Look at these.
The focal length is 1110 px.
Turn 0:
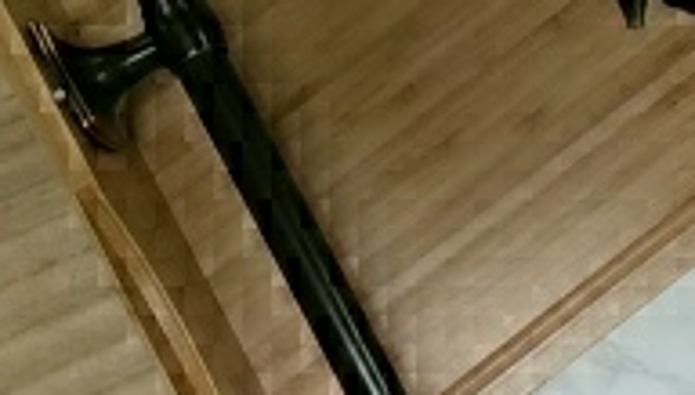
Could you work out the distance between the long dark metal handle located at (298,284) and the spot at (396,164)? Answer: approx 0.089 m
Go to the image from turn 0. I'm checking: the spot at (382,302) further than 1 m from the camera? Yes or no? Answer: no
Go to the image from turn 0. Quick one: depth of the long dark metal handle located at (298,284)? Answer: Close to 0.443 m.
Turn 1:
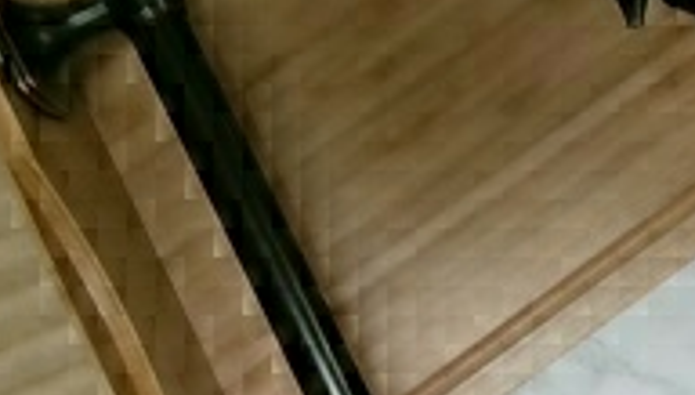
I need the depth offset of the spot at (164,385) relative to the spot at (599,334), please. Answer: Around -0.064 m, I think.
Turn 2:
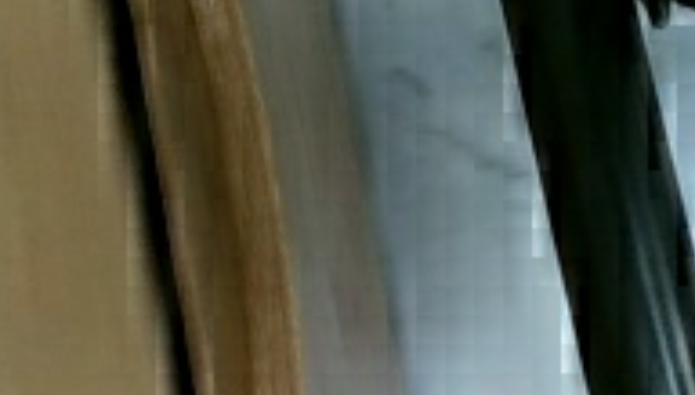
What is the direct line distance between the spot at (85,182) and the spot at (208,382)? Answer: I get 0.029 m.
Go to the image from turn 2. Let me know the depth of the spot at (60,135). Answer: That's 0.145 m.
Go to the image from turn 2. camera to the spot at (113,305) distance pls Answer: 0.140 m.
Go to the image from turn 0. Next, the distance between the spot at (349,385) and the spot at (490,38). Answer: They're about 0.174 m apart.
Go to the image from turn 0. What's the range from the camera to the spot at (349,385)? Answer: Looks like 0.436 m.
